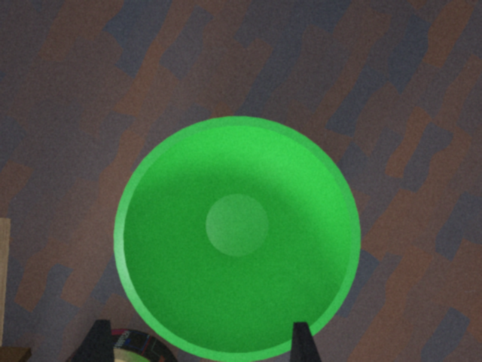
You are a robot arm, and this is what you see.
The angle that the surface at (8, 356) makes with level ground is 78 deg.
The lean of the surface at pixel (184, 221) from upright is 43 deg.
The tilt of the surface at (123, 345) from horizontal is 90 deg.
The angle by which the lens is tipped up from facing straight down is 2 deg.
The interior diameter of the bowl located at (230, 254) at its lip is 12.2 centimetres.
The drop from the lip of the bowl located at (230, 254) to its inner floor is 5.4 centimetres.
